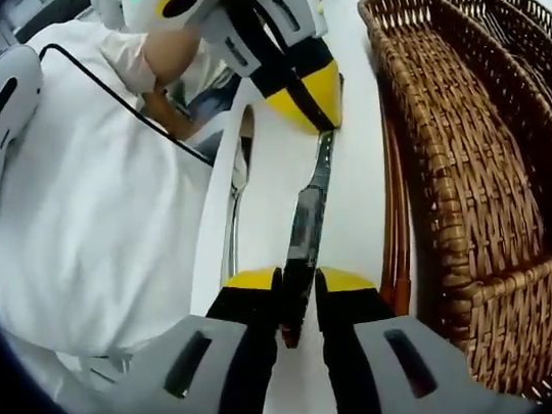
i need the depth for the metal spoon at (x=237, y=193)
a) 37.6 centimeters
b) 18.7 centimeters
b
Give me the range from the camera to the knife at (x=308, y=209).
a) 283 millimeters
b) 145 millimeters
b
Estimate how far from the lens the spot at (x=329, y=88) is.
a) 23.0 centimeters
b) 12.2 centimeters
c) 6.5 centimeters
b
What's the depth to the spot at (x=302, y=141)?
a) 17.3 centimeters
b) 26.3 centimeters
a
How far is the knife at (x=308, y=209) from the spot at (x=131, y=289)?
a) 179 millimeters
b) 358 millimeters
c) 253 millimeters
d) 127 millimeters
a
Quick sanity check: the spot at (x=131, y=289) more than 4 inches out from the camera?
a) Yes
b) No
a
